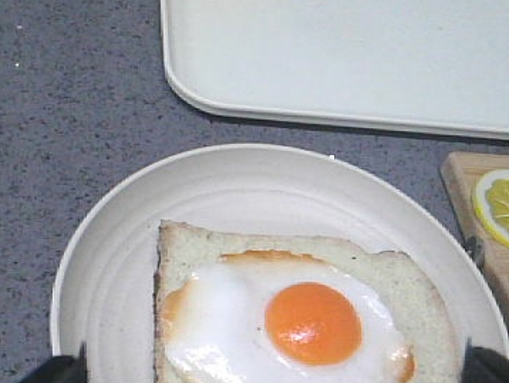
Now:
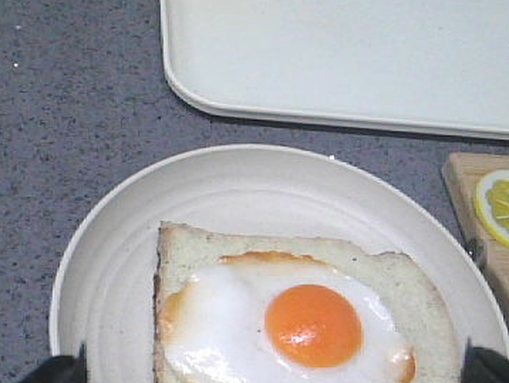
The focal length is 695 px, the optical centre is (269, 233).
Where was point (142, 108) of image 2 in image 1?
[143, 108]
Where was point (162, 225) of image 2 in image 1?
[162, 224]
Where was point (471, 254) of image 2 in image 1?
[470, 253]
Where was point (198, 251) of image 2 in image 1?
[198, 249]
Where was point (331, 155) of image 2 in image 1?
[331, 155]
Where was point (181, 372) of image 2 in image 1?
[181, 369]
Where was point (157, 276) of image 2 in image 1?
[157, 275]
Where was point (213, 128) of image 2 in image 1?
[214, 128]
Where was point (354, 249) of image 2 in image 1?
[354, 248]
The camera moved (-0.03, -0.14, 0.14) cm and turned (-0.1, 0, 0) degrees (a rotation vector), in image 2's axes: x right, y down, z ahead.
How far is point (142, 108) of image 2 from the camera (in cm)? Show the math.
Same point in image 1: (143, 108)
Lens distortion: small
Corrected for the turn = (143, 108) rotated by (0.1, 0, 0) degrees = (143, 107)
Parallax in x = 143 - 142 = 1 px, too small to triangulate
Depth ~ 38.5 cm
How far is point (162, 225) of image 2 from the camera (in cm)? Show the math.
Same point in image 1: (162, 224)
Lens distortion: small
Corrected for the turn = (162, 224) rotated by (0.1, 0, 0) degrees = (162, 223)
Parallax in y = 223 - 225 = -2 px, too small to triangulate
Depth ~ 32.0 cm
